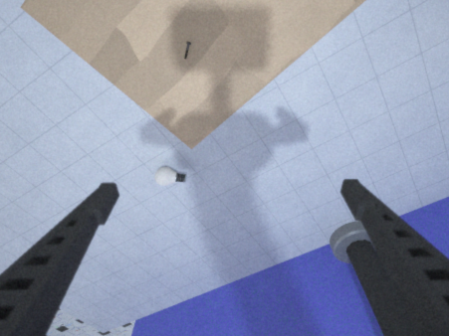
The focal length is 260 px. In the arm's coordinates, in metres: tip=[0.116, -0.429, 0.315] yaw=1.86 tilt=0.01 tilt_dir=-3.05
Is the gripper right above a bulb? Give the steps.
Bulb: at (168, 176)
Spot straight below the gripper: (228, 60)
Offset right in the image ≈ -0.087 m
Offset up in the image ≈ -0.156 m
Image right, in the arm's axes = (cos(yaw), sin(yaw)) = (cos(1.86), sin(1.86)) = (-0.285, 0.958)
Image up, in the arm's axes = (-sin(yaw), cos(yaw)) = (-0.958, -0.285)
Move = offset right × image right + offset up × image up = -0.087 × (-0.285, 0.958) + (-0.156) × (-0.958, -0.285) = (0.174, -0.039) m
Goal = tip + move = (0.116, -0.429) + (0.174, -0.039) = (0.290, -0.468) m
Length of the move = √(0.174² + (-0.039)²) = 0.178 m
Lined up (within 0.02 m)? 0.178 ≥ 0.02, so no
